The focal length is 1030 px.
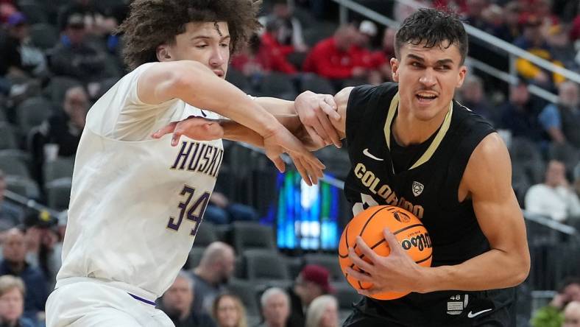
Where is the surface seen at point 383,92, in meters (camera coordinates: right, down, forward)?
(0.46, -0.35, 5.07)

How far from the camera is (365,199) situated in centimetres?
510

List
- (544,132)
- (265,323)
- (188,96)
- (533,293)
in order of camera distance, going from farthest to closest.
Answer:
(544,132), (533,293), (265,323), (188,96)

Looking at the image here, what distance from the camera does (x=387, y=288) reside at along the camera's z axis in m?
4.47

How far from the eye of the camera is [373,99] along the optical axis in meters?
5.07

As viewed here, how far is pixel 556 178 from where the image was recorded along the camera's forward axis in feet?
41.2

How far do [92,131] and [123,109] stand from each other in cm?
20

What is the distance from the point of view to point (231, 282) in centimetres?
1006

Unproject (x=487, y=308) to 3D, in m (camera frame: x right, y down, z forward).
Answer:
(0.98, 0.72, 5.09)

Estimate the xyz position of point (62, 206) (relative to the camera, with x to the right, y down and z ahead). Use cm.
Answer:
(-230, 43, 1037)

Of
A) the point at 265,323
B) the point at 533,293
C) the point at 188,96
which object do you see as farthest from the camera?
the point at 533,293

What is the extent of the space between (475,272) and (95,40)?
958 cm

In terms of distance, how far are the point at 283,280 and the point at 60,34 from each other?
5.26 m

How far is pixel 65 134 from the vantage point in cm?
1104

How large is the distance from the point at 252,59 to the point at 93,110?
31.1 ft

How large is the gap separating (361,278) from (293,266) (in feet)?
21.4

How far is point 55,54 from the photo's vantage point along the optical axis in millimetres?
12664

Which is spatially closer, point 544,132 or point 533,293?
point 533,293

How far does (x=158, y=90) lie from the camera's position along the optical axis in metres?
4.35

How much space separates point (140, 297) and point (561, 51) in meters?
13.5

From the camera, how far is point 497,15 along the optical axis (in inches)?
666

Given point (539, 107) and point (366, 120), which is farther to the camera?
point (539, 107)

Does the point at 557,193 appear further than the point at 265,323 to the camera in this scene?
Yes
